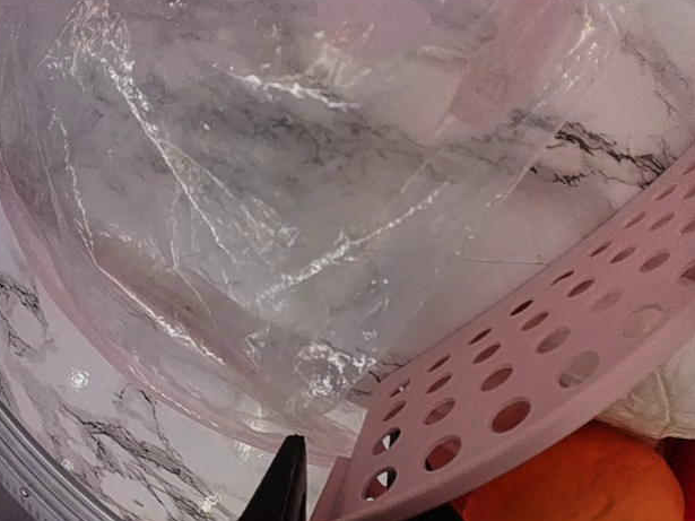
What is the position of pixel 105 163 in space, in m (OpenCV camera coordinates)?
(-0.107, -0.043, 0.146)

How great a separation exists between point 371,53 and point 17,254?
0.701 feet

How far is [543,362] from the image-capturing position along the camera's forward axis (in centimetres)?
7.0

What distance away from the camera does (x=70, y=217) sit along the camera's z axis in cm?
15.5

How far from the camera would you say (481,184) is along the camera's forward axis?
0.12 metres

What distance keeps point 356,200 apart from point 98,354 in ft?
0.49

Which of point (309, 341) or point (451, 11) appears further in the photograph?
point (309, 341)

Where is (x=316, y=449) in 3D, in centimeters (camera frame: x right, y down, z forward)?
(-1.2, 7.9, 15.1)

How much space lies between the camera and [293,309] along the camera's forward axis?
14.2 cm

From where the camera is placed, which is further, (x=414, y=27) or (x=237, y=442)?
(x=237, y=442)

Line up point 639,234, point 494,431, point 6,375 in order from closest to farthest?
1. point 494,431
2. point 639,234
3. point 6,375

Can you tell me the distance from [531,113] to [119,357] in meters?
0.20

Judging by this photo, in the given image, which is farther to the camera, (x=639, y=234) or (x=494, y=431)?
(x=639, y=234)

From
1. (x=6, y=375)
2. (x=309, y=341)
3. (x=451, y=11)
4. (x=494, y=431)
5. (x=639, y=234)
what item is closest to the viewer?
(x=494, y=431)

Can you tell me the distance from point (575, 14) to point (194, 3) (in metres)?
0.15

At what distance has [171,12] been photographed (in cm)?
13.0

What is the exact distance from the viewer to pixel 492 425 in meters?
0.06

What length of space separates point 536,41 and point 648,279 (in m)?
0.09

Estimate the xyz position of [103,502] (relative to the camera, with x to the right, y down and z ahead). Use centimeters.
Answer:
(-16.3, 16.5, 19.2)

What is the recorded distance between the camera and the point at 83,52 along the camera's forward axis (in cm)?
14.0

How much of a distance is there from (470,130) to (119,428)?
218mm

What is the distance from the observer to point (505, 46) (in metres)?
0.11

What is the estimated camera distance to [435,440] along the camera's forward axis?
0.07 metres
